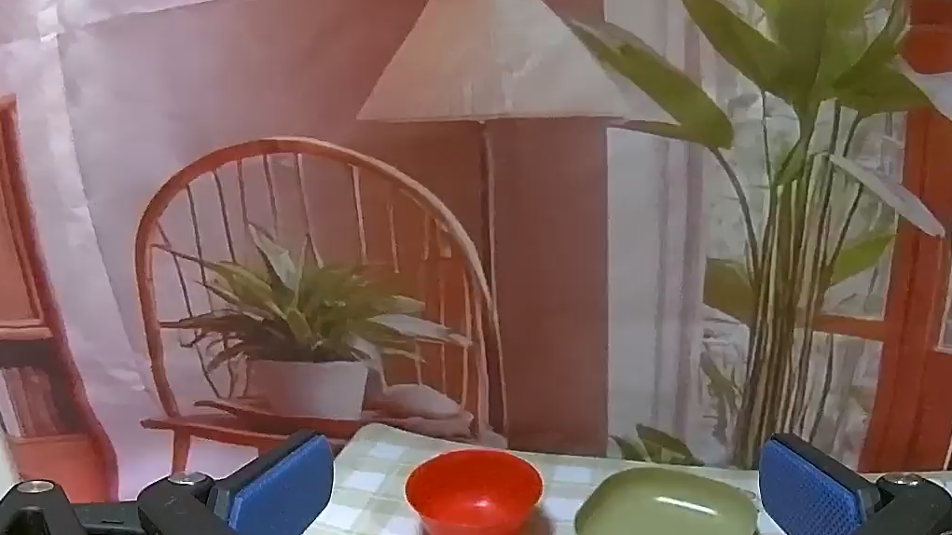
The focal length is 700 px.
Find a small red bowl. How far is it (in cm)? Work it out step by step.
Position in the image: (475, 499)
Edges: (407, 501), (538, 501)
Size in pixels = 538 - 407 = 131 px
True size: about 11.2 cm
Distance from the camera = focal length * true size / size in pixels = 700 * 11.2 / 131 = 59.8 cm
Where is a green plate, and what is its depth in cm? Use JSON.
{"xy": [656, 528], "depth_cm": 57.0}
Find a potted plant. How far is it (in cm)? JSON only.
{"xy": [310, 331], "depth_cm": 71.2}
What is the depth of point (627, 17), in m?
0.559
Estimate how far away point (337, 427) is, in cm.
77.0
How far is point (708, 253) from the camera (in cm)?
63.5
